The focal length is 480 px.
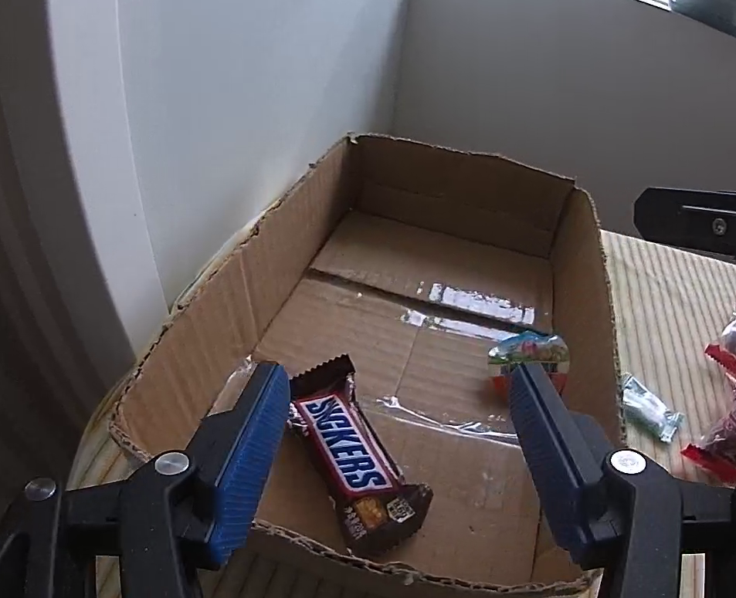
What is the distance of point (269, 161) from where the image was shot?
32.8 centimetres

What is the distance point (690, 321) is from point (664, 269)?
0.189 ft

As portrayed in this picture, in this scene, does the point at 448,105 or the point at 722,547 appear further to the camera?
the point at 448,105

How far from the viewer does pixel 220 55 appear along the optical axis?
0.727 ft

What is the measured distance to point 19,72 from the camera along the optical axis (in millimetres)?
116

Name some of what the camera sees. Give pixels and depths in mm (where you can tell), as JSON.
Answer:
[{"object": "open cardboard box", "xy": [587, 274], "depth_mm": 240}, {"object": "green mint packet", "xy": [649, 414], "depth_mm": 221}, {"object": "round colourful snack cup", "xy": [529, 356]}]

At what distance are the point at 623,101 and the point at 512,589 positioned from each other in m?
0.75

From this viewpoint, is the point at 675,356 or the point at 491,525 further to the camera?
the point at 675,356

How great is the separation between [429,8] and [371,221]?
1.621 feet

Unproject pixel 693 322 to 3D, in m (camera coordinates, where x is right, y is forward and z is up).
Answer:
(0.231, 0.283, -0.023)

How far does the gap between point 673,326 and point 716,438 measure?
10.7cm

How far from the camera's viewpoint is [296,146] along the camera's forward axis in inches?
14.81

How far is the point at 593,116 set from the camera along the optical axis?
66.2 centimetres

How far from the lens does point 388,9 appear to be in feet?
1.73

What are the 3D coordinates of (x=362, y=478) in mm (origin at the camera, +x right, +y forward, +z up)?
(-3, 171, -68)

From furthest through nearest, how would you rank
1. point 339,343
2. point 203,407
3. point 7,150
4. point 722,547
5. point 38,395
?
point 38,395
point 339,343
point 203,407
point 7,150
point 722,547

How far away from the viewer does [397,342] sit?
0.836 feet

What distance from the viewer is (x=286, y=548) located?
4.94 inches
